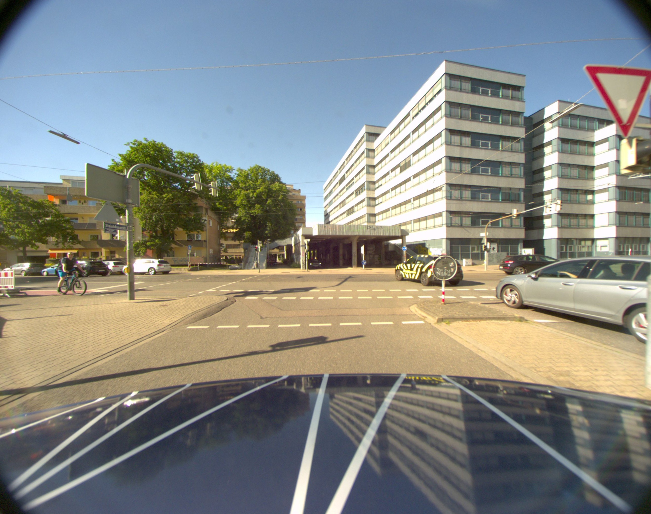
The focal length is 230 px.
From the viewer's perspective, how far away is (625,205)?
34195 mm

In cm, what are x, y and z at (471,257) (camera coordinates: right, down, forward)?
(2061, -22, 3260)

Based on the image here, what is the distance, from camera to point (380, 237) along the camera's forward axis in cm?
3824

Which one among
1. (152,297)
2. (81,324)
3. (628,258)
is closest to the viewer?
(81,324)

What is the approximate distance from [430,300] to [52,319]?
1146 cm

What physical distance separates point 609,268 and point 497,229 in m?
35.0

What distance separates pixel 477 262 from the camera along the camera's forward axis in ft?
107

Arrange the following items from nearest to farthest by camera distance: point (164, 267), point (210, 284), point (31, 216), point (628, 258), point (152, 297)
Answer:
point (152, 297), point (210, 284), point (164, 267), point (31, 216), point (628, 258)

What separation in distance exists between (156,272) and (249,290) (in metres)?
17.9

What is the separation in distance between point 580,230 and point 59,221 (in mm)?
74149

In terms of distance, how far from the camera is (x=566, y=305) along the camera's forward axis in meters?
4.91

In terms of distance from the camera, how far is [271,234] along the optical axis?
48550 millimetres

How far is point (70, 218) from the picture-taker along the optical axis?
32683 mm

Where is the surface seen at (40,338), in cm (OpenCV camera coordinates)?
(-611, 168, 487)

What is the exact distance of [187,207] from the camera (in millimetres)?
32048

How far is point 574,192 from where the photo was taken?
35219 millimetres

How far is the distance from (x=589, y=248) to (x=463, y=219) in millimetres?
23116

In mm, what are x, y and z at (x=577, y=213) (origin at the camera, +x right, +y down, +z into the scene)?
(38764, -7102, 35339)

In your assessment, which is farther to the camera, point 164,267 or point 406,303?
point 164,267

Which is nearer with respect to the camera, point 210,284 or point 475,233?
point 210,284

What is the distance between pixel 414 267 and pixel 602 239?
45.1m

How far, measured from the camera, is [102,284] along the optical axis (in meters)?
15.2

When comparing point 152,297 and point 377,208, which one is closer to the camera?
point 152,297
